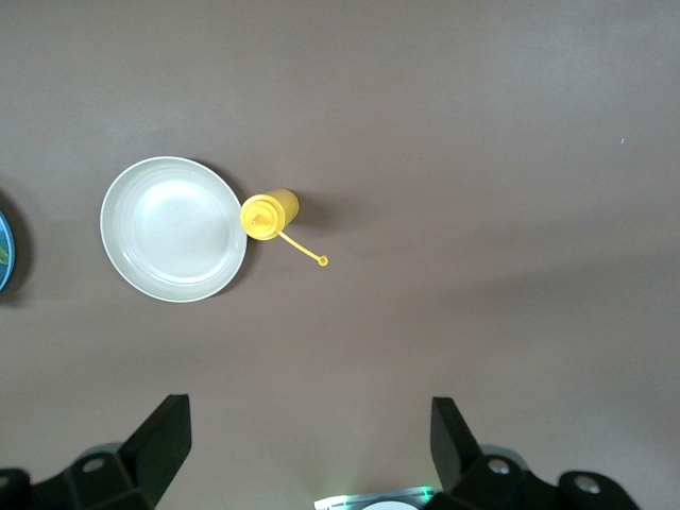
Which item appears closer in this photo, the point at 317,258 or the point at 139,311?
the point at 317,258

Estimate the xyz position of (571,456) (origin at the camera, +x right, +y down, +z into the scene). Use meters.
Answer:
(0.361, 0.316, 0.643)

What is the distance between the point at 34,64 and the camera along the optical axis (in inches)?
20.93

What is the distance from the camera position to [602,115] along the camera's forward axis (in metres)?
0.529

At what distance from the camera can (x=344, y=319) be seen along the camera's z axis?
0.601m

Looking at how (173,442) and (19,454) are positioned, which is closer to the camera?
(173,442)

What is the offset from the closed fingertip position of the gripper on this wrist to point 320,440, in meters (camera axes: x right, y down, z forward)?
(-0.025, 0.231, 0.484)

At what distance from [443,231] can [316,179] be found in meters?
0.189

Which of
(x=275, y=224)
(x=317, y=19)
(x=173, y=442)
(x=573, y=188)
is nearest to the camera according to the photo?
(x=173, y=442)

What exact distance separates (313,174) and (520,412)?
475 mm

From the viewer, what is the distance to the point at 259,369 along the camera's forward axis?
0.622m

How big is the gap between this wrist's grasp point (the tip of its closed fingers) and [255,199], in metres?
0.304

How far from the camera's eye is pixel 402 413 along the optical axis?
63.3 centimetres

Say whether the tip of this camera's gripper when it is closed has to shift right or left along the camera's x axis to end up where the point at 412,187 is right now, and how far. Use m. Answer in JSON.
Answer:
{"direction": "right", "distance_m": 0.105}

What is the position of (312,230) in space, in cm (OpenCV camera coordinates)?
(-4.2, -3.7, 57.2)

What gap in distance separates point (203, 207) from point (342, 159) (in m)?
0.201

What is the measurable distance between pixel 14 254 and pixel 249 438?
1.426ft

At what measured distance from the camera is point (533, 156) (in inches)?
21.36

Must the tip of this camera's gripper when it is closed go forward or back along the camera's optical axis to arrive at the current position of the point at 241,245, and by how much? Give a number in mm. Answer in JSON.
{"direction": "forward", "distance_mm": 397}

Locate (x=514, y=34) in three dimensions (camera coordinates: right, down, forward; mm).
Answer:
(215, -278, 510)

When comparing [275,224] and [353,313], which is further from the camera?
[353,313]

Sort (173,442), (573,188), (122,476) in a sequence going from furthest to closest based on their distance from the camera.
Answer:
1. (573,188)
2. (173,442)
3. (122,476)

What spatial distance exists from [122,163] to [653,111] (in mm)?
705

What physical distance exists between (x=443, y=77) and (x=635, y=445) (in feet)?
2.065

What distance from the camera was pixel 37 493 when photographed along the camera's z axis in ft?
0.334

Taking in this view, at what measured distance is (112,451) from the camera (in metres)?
0.114

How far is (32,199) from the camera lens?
0.571 m
